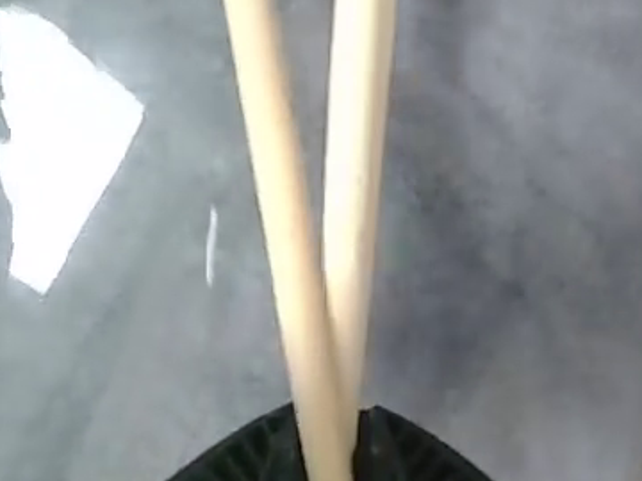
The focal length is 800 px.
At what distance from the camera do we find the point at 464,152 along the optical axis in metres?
0.12

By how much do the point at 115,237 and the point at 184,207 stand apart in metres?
0.01

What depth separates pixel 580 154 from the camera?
118 millimetres

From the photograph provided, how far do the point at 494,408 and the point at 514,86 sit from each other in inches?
2.12

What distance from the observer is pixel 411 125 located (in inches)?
4.67

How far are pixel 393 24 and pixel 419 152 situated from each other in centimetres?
1.9

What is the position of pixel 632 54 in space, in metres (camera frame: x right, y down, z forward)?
(0.044, -0.026, 0.112)

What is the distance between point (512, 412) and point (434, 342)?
19mm

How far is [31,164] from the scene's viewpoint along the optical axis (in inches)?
4.97

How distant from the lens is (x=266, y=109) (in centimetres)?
11.1

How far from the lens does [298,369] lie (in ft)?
0.39

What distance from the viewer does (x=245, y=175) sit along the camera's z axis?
0.12 m

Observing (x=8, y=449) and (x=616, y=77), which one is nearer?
(x=616, y=77)

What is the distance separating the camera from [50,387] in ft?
0.46

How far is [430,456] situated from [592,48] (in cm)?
6.3

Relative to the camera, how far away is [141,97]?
121 mm

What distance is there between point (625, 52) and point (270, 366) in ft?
0.24

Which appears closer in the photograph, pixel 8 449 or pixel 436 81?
pixel 436 81

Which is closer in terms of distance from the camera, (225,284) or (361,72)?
(361,72)

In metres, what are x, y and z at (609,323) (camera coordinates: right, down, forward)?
(0.047, 0.013, 0.126)

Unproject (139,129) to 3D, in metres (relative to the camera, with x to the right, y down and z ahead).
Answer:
(-0.026, -0.016, 0.123)
